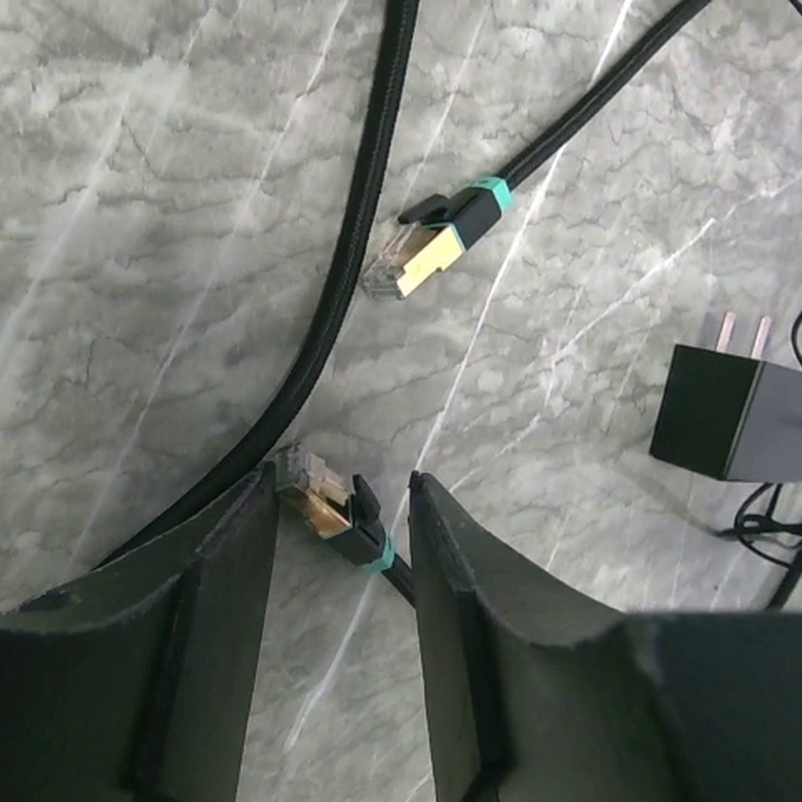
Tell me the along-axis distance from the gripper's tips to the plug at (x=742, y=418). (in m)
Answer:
0.056 m.
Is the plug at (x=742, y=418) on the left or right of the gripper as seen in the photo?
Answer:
Right.
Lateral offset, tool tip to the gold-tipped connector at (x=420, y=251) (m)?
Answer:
0.017 m right.
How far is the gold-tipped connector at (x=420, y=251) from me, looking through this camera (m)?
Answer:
0.148 m.
